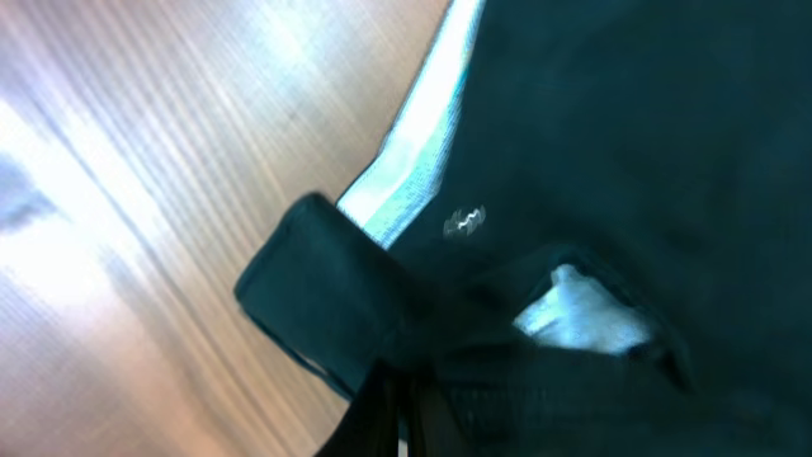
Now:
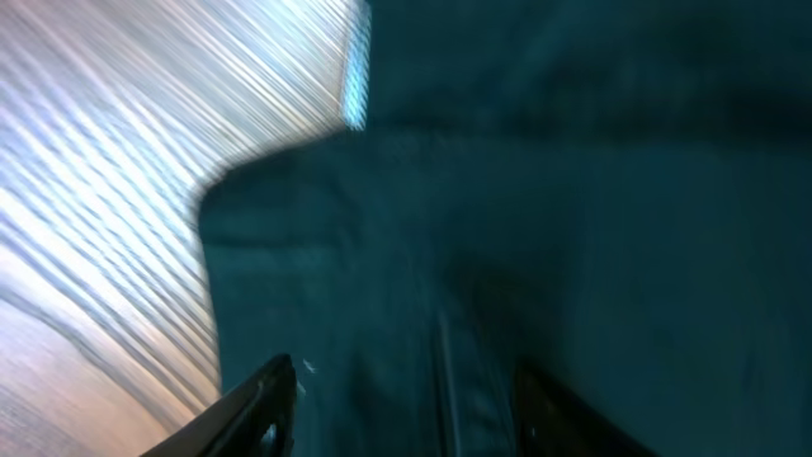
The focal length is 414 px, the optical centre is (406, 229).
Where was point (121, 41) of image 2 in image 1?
[218, 44]
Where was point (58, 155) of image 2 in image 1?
[144, 119]
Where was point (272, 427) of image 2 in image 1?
on the gripper
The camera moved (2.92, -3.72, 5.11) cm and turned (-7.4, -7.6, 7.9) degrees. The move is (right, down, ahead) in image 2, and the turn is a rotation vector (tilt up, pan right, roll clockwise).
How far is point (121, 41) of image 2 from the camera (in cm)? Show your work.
In image 1: (218, 44)
Lens distortion: small
Corrected for the turn = (218, 44) rotated by (7.4, 7.6, -7.9) degrees = (244, 13)
Shift in x = 244 - 121 = 123 px
Pixels from centre = 244 - 406 = -162 px
Depth = (focal length * move right - pixels from centre * move ahead) / shift = (414 * 2.92 - (-162) * 5.11) / 123 = (1208.88 - (-827.82)) / 123 = 2036.7 / 123 = 16.6 cm
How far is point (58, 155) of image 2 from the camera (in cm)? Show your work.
In image 1: (144, 119)
Lens distortion: small
Corrected for the turn = (144, 119) rotated by (7.4, 7.6, -7.9) degrees = (192, 103)
Shift in x = 192 - 58 = 134 px
Pixels from centre = 192 - 406 = -214 px
Depth = (focal length * move right - pixels from centre * move ahead) / shift = (414 * 2.92 - (-214) * 5.11) / 134 = (1208.88 - (-1093.54)) / 134 = 2302.42 / 134 = 17.2 cm
